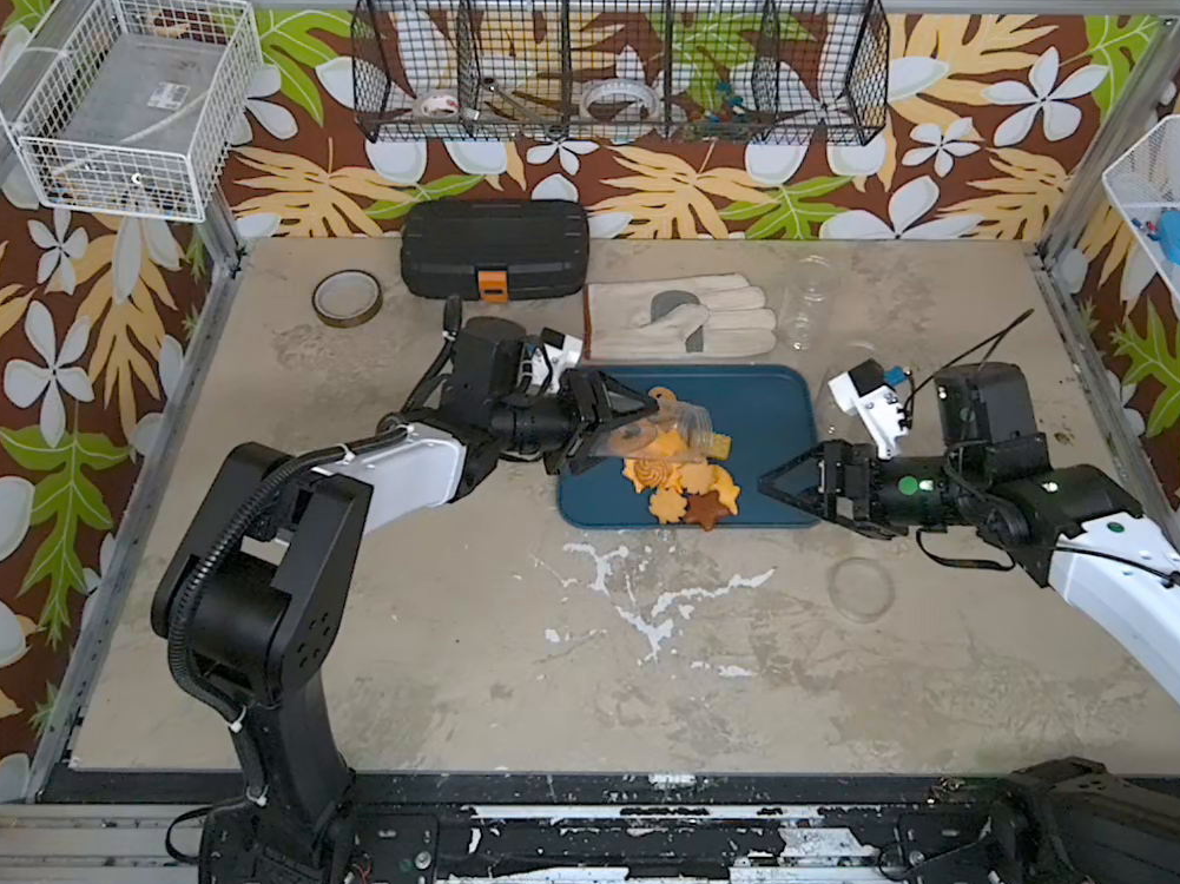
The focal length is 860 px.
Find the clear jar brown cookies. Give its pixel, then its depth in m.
(806, 312), 1.115 m
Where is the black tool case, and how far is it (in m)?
(482, 251), 1.156 m
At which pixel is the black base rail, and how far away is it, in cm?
(672, 843), 77.1 cm
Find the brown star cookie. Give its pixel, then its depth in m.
(703, 508), 0.954 m
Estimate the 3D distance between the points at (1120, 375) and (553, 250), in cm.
76.6
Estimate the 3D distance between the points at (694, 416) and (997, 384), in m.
0.332
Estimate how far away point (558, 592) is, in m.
0.918
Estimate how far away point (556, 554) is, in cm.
94.8
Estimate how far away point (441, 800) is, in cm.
80.2
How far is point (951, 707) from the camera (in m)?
0.847
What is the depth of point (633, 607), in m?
0.906
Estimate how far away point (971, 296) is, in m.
1.206
